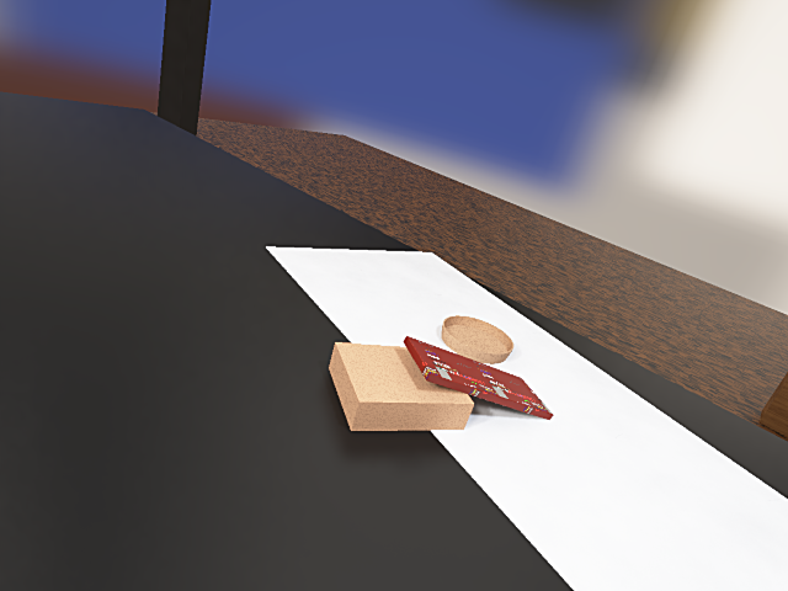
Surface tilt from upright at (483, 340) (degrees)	90
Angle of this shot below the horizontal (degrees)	23
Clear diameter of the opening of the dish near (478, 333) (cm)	6.7
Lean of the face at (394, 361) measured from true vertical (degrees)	90
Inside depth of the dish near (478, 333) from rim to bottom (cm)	0.9
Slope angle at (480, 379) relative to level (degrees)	16
